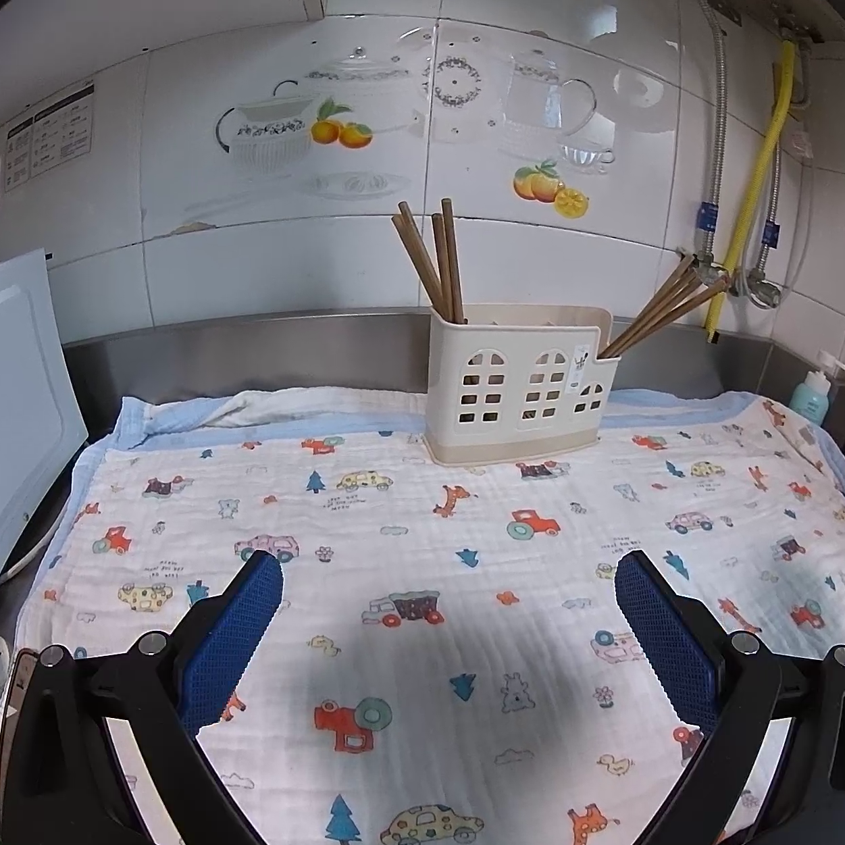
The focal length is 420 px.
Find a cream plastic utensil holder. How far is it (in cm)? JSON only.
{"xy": [517, 379], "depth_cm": 36.6}
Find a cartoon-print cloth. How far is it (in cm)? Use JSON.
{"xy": [449, 696], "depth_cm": 21.1}
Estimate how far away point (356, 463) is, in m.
0.393
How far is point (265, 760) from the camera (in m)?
0.159
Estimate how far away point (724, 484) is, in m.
0.398
